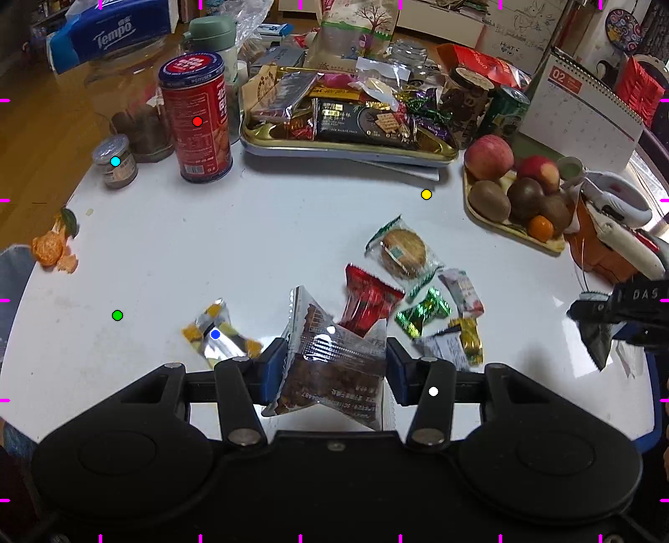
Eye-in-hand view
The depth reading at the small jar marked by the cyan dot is 30.9 centimetres.
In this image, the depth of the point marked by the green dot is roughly 26.3 centimetres.
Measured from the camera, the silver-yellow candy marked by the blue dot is 25.6 centimetres away.
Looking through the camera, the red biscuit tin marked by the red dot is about 28.4 centimetres away.
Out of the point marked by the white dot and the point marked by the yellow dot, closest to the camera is the point marked by the white dot.
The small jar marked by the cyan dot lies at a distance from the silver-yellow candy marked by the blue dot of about 27.2 centimetres.
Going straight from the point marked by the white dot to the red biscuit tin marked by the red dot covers 33.5 centimetres.
